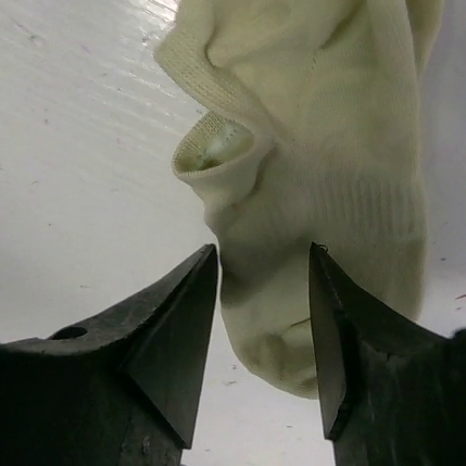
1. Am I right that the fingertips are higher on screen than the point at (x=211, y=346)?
Yes.
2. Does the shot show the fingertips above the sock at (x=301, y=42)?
No.
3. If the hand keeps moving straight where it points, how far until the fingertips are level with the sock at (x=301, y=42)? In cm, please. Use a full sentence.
In the pointing direction, the distance still to close between the jaws and the sock at (x=301, y=42) is 1.2 cm.
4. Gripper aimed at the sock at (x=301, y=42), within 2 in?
No
